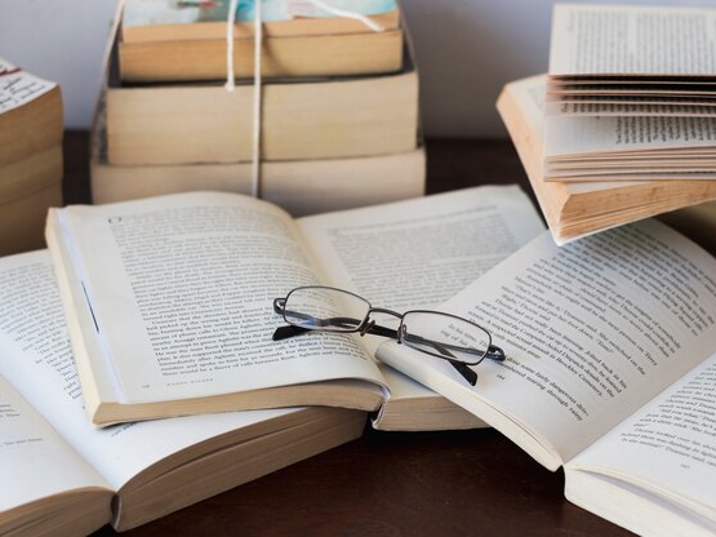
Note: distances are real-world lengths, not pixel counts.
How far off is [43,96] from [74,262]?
161 millimetres

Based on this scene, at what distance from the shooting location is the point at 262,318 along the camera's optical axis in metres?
0.82

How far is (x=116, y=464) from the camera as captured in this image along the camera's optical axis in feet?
2.28

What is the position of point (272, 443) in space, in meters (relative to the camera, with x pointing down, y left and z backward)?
(0.12, 0.06, -0.75)

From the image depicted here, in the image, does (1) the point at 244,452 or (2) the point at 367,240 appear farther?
(2) the point at 367,240

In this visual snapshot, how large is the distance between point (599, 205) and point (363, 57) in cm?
30

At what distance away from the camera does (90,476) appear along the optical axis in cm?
69

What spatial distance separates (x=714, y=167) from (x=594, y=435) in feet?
0.82

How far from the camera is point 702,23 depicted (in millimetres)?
999

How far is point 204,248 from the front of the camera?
89 cm

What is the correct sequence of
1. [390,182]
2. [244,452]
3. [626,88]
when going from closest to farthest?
[244,452] < [626,88] < [390,182]

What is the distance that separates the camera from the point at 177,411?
0.73 metres

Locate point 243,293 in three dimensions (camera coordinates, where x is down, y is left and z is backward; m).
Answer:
(0.02, 0.09, -0.84)

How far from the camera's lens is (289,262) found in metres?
0.90

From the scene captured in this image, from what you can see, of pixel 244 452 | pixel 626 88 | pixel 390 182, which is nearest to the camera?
pixel 244 452

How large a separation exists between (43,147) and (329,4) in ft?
0.96

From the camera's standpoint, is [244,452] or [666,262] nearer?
[244,452]

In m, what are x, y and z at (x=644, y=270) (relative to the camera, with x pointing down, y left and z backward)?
(0.00, -0.24, -0.90)

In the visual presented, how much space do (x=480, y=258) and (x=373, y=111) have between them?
179 millimetres

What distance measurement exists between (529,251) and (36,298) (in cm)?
41

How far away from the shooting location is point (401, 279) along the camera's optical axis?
0.93 meters

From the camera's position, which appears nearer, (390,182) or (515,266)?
(515,266)

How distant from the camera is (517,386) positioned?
30.0 inches
